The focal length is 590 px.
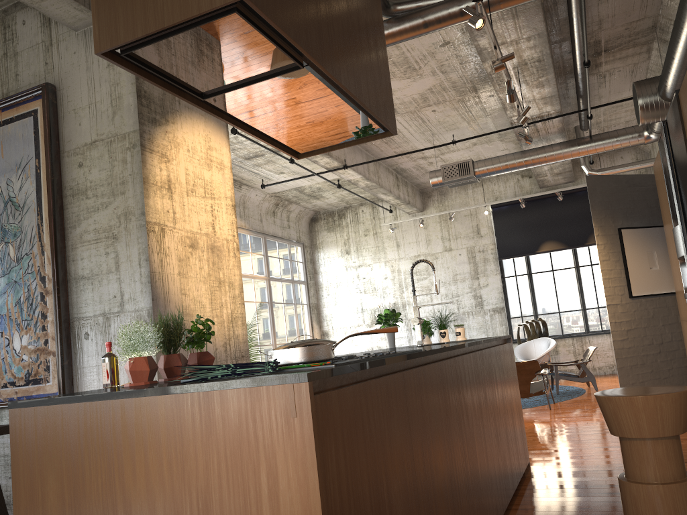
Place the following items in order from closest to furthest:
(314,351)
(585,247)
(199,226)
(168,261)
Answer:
(314,351) < (168,261) < (199,226) < (585,247)

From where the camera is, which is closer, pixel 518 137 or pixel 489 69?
pixel 489 69

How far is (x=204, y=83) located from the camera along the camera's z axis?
8.51ft

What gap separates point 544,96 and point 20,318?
7.50 m

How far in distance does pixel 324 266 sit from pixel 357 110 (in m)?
14.0

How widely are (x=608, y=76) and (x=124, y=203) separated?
820 cm

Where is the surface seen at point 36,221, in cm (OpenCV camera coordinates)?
(-301, -54, 583)

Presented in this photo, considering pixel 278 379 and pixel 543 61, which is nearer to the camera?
pixel 278 379

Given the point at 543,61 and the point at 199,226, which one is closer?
the point at 199,226

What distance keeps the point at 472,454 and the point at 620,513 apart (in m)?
1.37

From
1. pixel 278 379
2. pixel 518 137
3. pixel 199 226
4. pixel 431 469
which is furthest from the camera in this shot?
pixel 518 137

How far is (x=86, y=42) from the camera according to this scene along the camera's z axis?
581 cm

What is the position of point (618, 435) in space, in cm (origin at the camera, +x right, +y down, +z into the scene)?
(125, 72, 271)

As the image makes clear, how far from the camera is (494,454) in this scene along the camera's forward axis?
4065mm

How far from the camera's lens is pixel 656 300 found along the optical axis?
24.8 feet

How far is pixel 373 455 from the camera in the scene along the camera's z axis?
209cm

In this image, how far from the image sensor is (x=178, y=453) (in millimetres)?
1885

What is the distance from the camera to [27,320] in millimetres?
5795

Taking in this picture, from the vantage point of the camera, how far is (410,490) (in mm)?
2389

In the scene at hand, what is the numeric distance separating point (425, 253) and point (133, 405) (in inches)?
560

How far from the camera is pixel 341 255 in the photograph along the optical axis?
16818 mm

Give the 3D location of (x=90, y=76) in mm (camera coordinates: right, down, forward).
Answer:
(-2451, -1935, 5754)

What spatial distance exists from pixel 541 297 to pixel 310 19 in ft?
43.7
